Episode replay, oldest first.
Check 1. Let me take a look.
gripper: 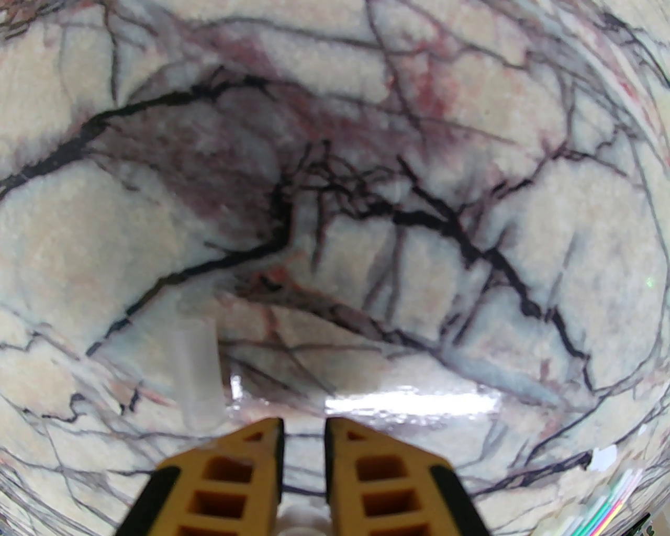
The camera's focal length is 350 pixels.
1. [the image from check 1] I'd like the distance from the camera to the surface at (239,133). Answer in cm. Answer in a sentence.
The camera sees the surface at (239,133) at a depth of 9.3 cm.
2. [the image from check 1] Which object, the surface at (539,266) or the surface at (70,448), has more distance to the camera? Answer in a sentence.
Between the surface at (70,448) and the surface at (539,266), the one that lies farther from the camera is the surface at (70,448).
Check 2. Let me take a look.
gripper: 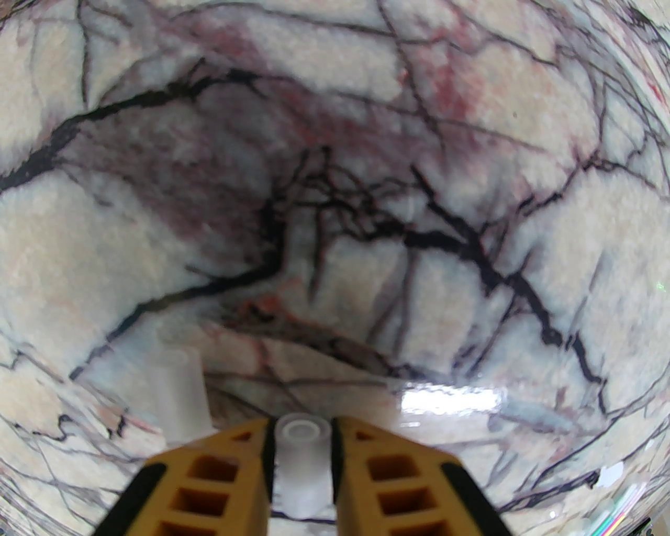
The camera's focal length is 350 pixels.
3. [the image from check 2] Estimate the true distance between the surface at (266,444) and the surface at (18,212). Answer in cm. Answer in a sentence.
A straight line from the surface at (266,444) to the surface at (18,212) would be 10.6 cm long.
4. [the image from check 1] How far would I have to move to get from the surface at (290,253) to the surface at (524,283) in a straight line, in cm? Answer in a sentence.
A string stretched from the surface at (290,253) to the surface at (524,283) would measure 7.8 cm.
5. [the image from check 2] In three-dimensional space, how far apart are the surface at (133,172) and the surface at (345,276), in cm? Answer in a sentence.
The 3D distance between the surface at (133,172) and the surface at (345,276) comes to 6.0 cm.
